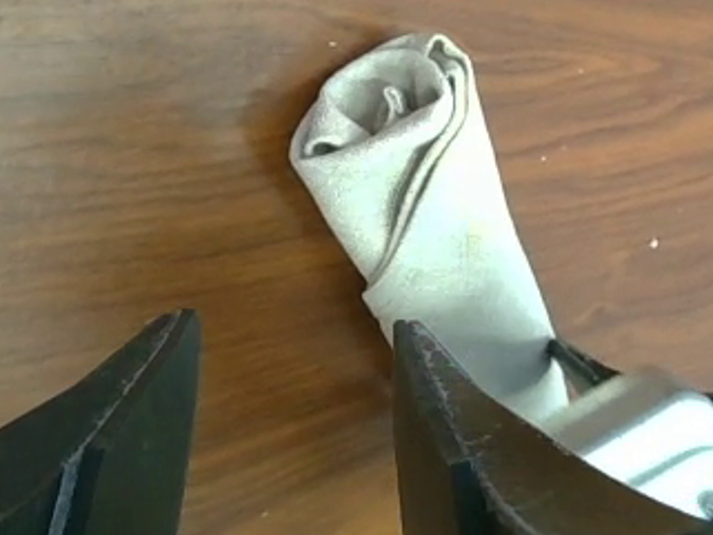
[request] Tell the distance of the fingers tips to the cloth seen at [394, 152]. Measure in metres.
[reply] 0.119 m
